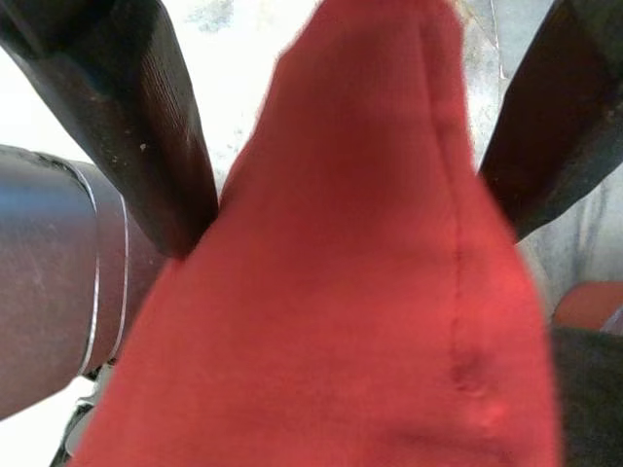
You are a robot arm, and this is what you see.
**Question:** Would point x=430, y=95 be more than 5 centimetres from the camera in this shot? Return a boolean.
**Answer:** true

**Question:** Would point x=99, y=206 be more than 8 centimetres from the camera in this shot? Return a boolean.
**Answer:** true

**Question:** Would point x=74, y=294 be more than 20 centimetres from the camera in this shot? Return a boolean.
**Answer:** false

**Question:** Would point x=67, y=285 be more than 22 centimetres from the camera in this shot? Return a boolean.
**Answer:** false

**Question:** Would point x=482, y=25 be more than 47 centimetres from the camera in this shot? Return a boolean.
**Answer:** true

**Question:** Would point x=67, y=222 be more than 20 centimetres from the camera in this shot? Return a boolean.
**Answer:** false

